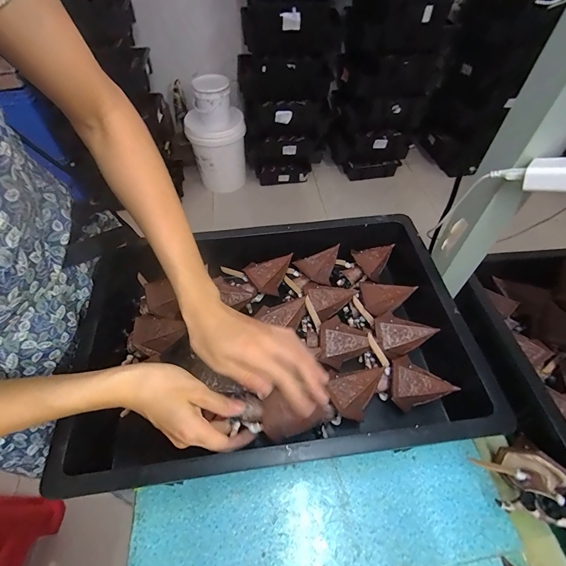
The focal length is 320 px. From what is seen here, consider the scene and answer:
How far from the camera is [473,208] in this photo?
1.125 feet

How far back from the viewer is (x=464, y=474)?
1.201 feet

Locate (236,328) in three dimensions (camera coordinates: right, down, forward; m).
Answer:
(-0.048, 0.047, 0.334)

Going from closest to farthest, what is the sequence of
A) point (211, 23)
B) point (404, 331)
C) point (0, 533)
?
point (404, 331), point (0, 533), point (211, 23)

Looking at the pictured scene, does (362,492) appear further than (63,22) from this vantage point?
Yes

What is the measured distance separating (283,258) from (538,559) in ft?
1.44

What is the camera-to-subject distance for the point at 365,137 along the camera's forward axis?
1618 mm

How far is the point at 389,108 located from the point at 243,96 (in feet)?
2.26

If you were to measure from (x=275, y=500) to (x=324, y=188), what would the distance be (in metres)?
1.62

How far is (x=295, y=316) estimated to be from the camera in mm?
432

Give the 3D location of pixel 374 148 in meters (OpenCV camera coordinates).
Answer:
(0.464, -0.681, 1.630)

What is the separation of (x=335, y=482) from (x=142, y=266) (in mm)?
398

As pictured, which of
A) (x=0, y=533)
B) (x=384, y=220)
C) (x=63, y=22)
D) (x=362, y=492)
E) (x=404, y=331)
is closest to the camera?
(x=63, y=22)

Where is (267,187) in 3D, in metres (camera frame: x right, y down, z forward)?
(-0.087, -0.529, 1.785)

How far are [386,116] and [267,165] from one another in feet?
2.07

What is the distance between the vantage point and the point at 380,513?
34.8cm

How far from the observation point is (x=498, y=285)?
0.49 m

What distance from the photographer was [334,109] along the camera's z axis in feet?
5.16

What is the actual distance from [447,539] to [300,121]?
64.34 inches

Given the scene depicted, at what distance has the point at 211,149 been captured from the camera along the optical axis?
1.57m

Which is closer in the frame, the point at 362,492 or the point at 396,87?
the point at 362,492

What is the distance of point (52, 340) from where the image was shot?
366 millimetres

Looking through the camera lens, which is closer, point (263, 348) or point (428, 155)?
point (263, 348)
